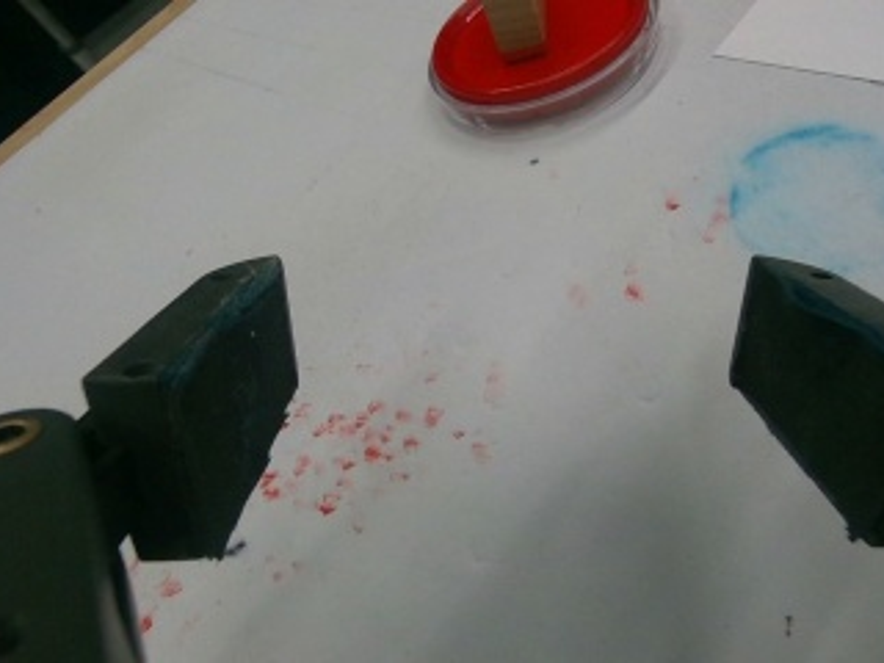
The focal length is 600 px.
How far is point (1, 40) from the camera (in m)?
1.231
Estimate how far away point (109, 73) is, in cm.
35.6
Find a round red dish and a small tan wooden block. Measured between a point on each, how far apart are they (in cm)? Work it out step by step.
Round red dish: pixel (592, 29), depth ≈ 19.2 cm
Small tan wooden block: pixel (515, 45), depth ≈ 19.1 cm
Offset in the image plane ≈ 2.6 cm
Depth offset = 19.2 - 19.1 = 0.1 cm
Total distance = sqrt(offset in the image plane^2 + depth offset^2) = sqrt(2.6^2 + 0.1^2) = 2.6 cm
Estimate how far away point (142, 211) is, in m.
0.253
